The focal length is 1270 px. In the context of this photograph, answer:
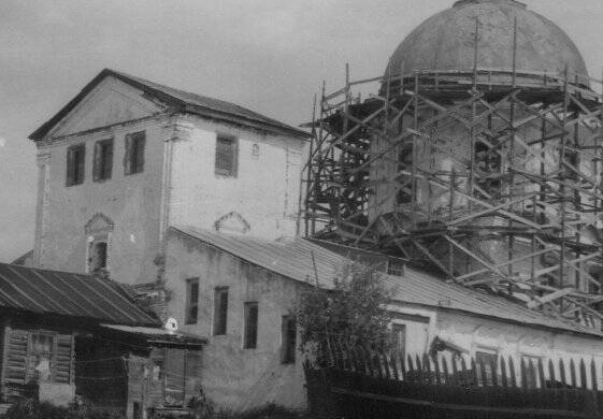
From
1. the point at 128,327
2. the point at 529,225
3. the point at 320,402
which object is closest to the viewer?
the point at 320,402

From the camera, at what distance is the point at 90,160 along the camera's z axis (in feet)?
114

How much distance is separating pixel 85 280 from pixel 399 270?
335 inches

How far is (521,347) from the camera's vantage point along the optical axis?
109 ft

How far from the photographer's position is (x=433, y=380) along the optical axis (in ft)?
76.9

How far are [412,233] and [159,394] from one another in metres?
11.3

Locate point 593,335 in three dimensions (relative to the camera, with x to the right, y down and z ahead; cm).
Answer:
(821, 354, 3550)

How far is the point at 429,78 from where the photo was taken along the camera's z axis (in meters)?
40.3

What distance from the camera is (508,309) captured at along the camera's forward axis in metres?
34.6

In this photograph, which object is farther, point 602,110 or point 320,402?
point 602,110

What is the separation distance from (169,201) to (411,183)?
9885 millimetres

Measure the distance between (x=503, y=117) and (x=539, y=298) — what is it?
570 centimetres

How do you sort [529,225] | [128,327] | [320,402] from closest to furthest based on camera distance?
[320,402] → [128,327] → [529,225]

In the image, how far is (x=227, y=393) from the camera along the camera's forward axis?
29957mm

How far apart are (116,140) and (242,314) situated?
7002 millimetres

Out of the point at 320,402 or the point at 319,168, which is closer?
the point at 320,402

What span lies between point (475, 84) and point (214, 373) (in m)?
13.3

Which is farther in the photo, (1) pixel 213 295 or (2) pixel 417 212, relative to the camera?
(2) pixel 417 212

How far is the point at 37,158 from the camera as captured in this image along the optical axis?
3613 cm

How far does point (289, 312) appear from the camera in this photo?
28612mm

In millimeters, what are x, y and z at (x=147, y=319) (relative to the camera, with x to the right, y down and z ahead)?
(-3843, 2754, 31617)

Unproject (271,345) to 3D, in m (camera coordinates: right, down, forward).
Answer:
(-0.69, 3.13, 29.14)

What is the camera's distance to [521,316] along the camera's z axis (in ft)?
112
